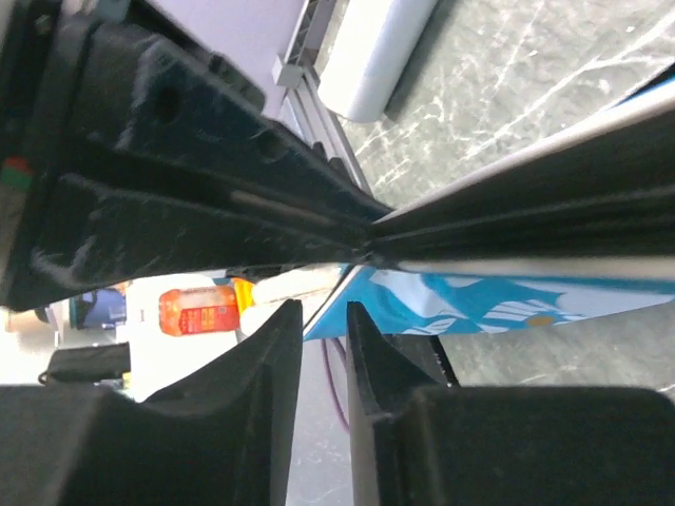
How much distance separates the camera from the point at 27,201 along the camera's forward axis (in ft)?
0.279

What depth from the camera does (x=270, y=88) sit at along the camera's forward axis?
66.2 centimetres

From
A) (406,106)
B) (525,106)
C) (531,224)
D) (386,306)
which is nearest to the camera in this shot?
(531,224)

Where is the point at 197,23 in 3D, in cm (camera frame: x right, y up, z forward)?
(-17.2, 28.2, 55.9)

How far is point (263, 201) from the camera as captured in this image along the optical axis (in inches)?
4.86

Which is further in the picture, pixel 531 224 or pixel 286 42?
pixel 286 42

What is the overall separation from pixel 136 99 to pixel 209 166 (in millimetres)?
25

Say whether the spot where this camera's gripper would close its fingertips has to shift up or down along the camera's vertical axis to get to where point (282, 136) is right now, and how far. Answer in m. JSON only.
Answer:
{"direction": "up", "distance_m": 0.048}

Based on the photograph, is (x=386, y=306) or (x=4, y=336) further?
(x=4, y=336)

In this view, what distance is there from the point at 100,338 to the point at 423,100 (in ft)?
9.781

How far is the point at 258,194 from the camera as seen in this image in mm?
121

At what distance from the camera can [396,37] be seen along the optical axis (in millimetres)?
372

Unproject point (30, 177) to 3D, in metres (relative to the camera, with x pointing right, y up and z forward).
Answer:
(-0.058, 0.014, 0.085)

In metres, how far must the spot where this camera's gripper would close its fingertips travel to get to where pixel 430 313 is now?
0.063

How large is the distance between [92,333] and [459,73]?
9.927ft

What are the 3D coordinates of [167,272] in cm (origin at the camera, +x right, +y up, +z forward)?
(-4.1, -0.5, 11.0)

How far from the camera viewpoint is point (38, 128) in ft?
0.278

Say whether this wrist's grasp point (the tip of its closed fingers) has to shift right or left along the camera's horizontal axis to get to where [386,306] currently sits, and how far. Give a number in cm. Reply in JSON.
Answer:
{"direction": "right", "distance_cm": 2.7}

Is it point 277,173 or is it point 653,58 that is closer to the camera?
point 277,173

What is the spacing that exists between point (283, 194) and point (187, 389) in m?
0.064

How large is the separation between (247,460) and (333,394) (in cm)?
50.5

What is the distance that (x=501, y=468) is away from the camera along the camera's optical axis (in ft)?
0.097

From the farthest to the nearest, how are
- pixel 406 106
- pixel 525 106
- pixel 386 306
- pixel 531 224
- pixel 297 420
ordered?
1. pixel 297 420
2. pixel 406 106
3. pixel 525 106
4. pixel 386 306
5. pixel 531 224

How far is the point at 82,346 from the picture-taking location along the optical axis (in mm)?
2782

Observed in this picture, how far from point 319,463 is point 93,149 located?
589 millimetres

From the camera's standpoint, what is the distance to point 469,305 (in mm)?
169

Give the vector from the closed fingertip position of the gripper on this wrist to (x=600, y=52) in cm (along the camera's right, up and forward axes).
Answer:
(15.2, 13.0, 10.2)
